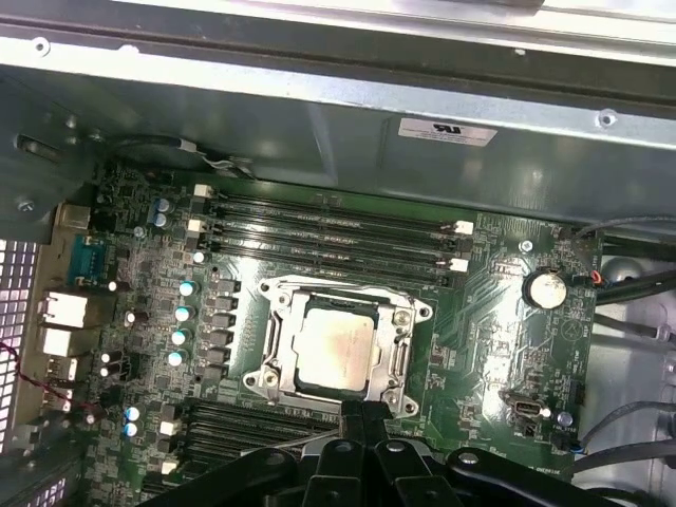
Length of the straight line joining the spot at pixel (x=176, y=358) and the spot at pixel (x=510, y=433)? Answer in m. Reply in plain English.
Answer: Best guess: 0.201 m.
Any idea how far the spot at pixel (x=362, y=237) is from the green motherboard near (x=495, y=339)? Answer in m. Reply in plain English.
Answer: Approximately 0.099 m.
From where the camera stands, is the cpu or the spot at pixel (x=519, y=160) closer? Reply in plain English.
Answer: The spot at pixel (x=519, y=160) is closest.
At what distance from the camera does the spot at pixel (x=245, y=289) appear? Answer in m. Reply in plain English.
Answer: Somewhere near 0.254 m.
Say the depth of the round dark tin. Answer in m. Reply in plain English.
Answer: I'd need a view that shows the round dark tin, and this one doesn't.
